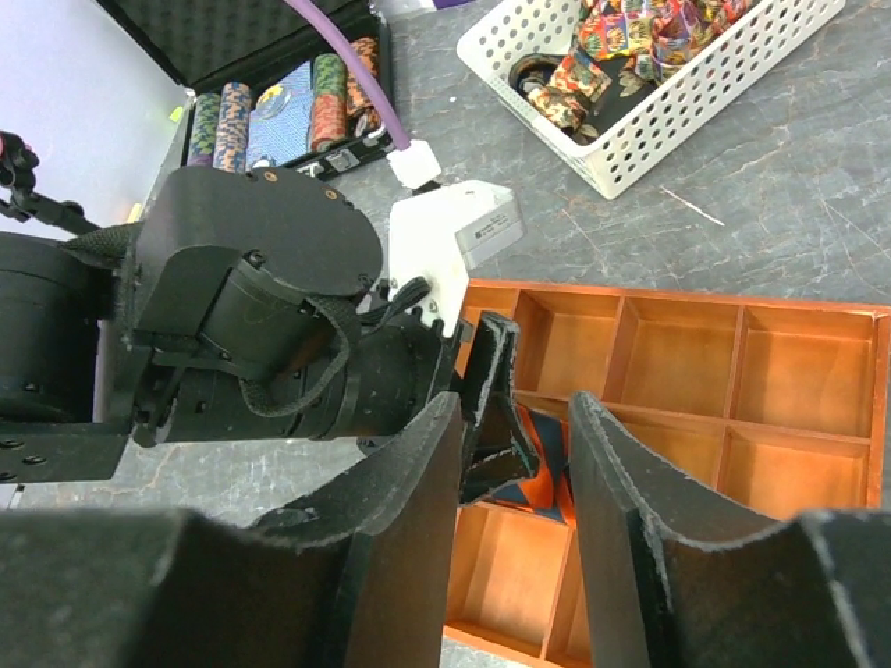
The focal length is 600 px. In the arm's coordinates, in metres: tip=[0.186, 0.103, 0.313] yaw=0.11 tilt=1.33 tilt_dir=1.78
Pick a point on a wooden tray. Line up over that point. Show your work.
Wooden tray: pixel (742, 379)
Where the gripper would land: (686, 529)
Offset right in the image ≈ 0.050 m
Offset up in the image ≈ 0.101 m
Image right, in the arm's axes = (cos(yaw), sin(yaw)) = (cos(0.11), sin(0.11)) = (0.994, 0.110)
Image up, in the arm's axes = (-sin(yaw), cos(yaw)) = (-0.110, 0.994)
Move = offset right * image right + offset up * image up = 0.050 * (0.994, 0.110) + 0.101 * (-0.110, 0.994) = (0.039, 0.106) m
Goal = tip + move = (0.186, 0.103) + (0.039, 0.106) = (0.225, 0.209) m
Length of the move = sqrt(0.039^2 + 0.106^2) = 0.113 m
Lined up already (within 0.02 m)? 0.113 >= 0.02, so no
